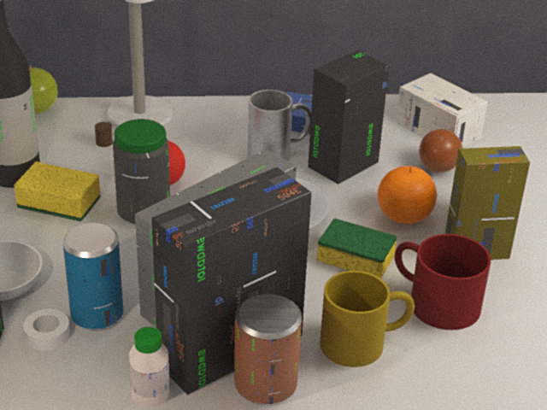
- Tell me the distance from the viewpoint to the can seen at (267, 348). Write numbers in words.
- one hundred fourteen centimetres
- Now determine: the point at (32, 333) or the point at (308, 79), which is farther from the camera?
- the point at (308, 79)
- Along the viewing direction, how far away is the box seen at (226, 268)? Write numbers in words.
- one hundred thirteen centimetres
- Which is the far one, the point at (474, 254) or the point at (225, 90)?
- the point at (225, 90)
